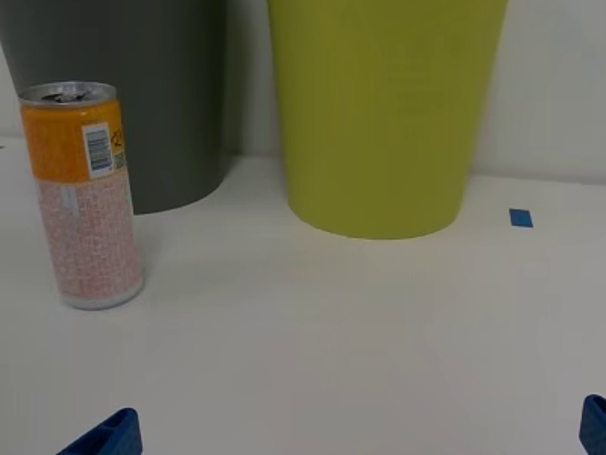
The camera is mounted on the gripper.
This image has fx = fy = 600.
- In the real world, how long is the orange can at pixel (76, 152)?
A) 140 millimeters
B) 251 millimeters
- A
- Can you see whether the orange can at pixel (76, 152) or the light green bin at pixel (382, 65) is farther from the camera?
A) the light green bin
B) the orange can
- A
